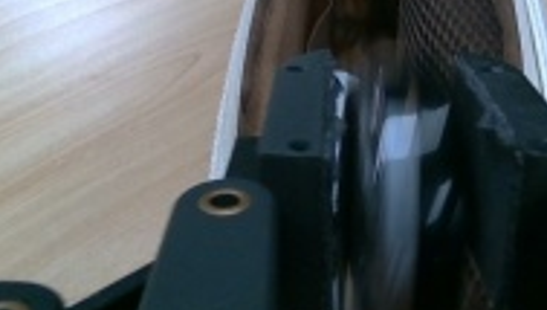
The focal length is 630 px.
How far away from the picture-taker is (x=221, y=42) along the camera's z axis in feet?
0.95

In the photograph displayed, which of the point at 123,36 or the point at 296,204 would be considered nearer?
the point at 296,204

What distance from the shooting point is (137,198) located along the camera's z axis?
246 mm

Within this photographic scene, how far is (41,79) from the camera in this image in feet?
0.91

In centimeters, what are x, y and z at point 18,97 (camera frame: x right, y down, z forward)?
(-10.6, -2.5, 27.3)

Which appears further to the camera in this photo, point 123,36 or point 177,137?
point 123,36

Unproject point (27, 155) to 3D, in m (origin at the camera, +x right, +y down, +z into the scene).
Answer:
(-0.096, -0.001, 0.257)

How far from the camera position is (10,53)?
0.29 metres

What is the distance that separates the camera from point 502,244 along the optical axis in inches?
3.10

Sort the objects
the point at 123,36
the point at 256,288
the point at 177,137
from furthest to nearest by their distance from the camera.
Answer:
the point at 123,36 → the point at 177,137 → the point at 256,288

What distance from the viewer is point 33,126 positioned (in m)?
0.27

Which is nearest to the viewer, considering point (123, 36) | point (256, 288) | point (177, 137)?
point (256, 288)

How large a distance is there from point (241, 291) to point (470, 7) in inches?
5.79

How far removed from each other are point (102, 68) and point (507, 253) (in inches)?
9.21

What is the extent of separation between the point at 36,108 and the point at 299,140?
21.5 cm

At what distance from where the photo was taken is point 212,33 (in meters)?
0.29

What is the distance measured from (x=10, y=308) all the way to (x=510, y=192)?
0.06 metres

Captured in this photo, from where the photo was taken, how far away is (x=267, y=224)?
7.1 cm

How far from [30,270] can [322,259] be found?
0.583 ft

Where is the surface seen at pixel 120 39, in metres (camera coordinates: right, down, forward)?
(-0.070, -0.053, 0.291)

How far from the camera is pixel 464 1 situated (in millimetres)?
185

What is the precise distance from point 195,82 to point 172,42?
0.088ft

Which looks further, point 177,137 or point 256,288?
point 177,137
